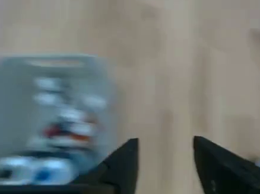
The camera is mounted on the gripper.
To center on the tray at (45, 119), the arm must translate left.
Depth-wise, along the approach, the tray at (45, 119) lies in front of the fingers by 17.0 centimetres.
